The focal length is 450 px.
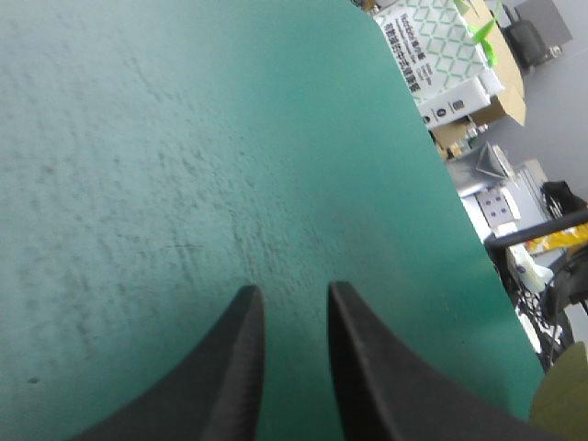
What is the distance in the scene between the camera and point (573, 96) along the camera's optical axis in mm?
3201

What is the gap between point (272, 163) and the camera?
0.378 metres

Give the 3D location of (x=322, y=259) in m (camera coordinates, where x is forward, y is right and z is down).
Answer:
(0.375, 0.026, 0.051)

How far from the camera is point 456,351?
50.5cm

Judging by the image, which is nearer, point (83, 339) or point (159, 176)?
point (83, 339)

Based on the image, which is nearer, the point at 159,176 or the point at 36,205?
the point at 36,205

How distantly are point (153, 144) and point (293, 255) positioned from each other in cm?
13.3

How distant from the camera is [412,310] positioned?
0.466 m

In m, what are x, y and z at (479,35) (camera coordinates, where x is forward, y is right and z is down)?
(1.086, 0.447, -0.386)

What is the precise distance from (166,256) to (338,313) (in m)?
0.173

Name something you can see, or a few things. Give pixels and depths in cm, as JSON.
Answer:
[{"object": "table", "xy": [185, 138], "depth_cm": 30.6}, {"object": "white carton", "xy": [432, 47], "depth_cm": 113.5}]

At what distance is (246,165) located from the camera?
348mm

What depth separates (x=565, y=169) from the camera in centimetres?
326.2

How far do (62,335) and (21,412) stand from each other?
32 mm

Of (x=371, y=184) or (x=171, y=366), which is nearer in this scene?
(x=171, y=366)

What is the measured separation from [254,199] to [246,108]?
0.090 meters

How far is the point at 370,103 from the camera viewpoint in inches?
25.80

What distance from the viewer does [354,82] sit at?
637mm
